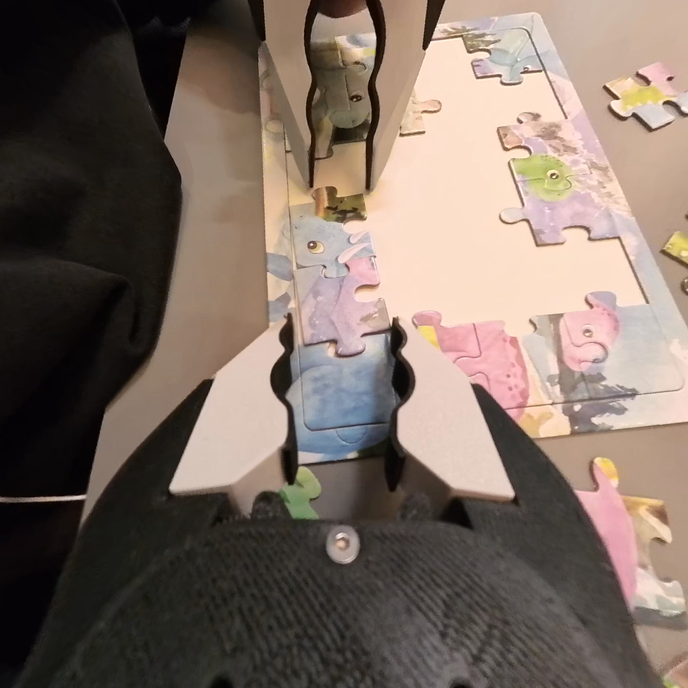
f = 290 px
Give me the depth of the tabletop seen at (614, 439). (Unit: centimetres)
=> 13.6 cm
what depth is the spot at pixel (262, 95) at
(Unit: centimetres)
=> 20.9 cm
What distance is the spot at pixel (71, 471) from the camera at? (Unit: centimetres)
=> 14.6 cm
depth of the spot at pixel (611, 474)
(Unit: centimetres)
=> 13.2 cm
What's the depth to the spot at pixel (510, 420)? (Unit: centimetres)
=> 7.8 cm
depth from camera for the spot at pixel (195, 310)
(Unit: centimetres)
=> 16.5 cm
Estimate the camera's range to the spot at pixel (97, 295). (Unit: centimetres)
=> 13.7 cm
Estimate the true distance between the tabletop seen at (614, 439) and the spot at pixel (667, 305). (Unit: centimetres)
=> 8.1 cm
